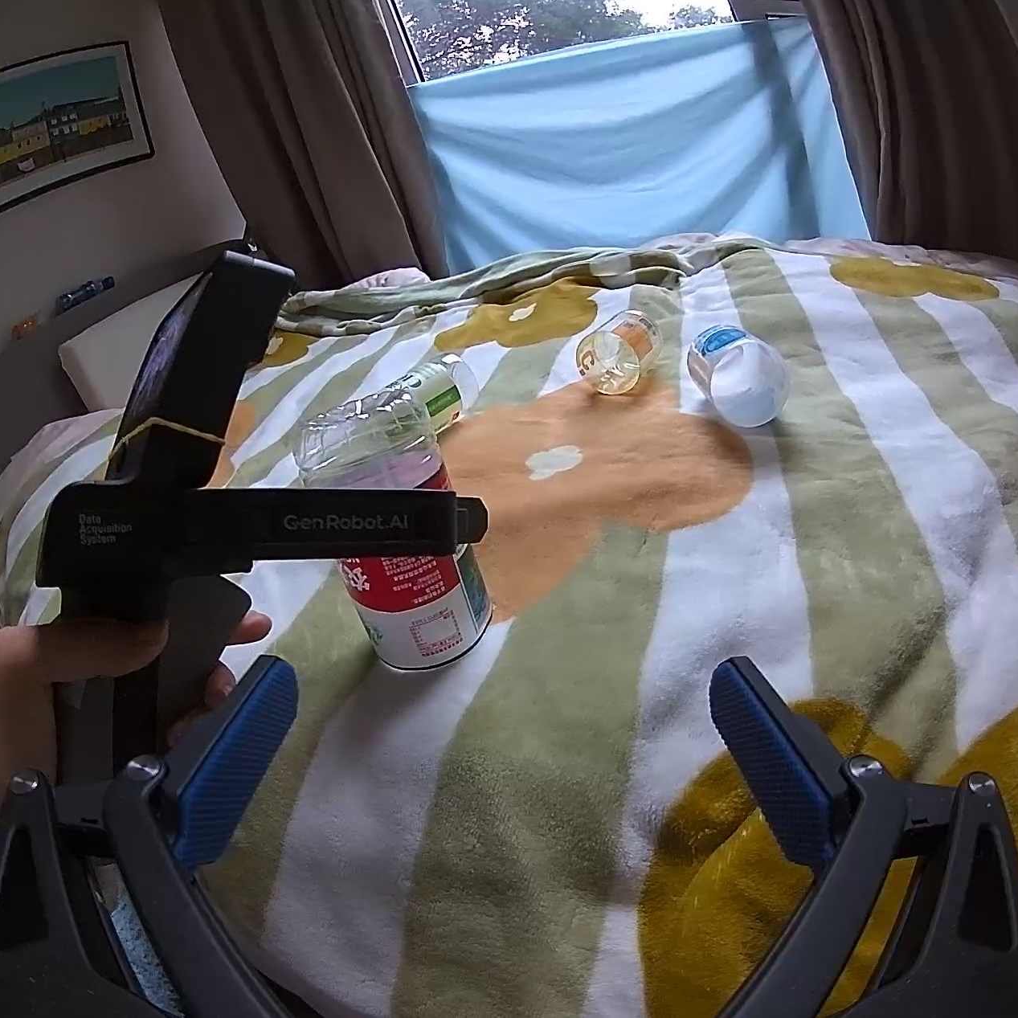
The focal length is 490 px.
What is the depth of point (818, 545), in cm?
19.8
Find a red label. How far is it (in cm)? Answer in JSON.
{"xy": [385, 584], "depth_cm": 20.6}
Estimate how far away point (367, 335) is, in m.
0.82
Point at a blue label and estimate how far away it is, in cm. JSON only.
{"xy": [715, 337], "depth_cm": 29.8}
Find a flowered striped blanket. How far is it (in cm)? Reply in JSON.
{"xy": [532, 827], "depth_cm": 14.5}
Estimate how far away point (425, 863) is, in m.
0.14
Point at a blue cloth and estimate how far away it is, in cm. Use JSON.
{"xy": [626, 141], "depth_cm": 85.9}
